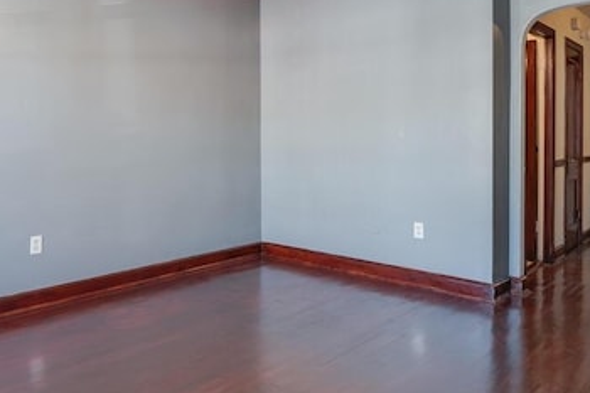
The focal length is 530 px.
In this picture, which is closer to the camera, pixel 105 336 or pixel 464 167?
pixel 105 336

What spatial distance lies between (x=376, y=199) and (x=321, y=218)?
0.61 meters

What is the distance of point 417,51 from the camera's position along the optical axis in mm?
4095

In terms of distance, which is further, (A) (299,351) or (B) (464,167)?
(B) (464,167)

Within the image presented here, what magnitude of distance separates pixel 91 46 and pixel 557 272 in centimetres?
423

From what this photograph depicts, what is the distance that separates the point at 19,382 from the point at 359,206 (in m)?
2.83

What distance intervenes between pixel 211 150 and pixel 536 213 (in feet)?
9.71

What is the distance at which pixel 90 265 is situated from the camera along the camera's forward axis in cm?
390

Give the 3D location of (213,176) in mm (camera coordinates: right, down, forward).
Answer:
(-743, -193, 4761)

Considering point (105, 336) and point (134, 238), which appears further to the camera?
point (134, 238)

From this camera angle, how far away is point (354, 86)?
449 cm

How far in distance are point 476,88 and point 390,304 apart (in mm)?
1647

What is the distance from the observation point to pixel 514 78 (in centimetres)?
397

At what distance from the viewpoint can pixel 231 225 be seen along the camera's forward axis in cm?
498

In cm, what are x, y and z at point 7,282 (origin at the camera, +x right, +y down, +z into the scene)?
(-188, 55, 346)

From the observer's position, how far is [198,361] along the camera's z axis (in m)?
2.84

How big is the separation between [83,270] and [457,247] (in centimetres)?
274

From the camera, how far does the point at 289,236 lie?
510 cm

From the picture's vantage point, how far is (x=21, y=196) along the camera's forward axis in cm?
345

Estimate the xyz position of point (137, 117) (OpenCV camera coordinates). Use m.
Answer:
(-1.25, -0.63, 4.09)

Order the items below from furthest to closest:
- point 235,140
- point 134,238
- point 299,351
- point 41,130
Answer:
point 235,140, point 134,238, point 41,130, point 299,351

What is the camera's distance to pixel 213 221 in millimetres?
4800

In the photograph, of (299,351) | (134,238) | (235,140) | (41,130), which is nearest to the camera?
(299,351)
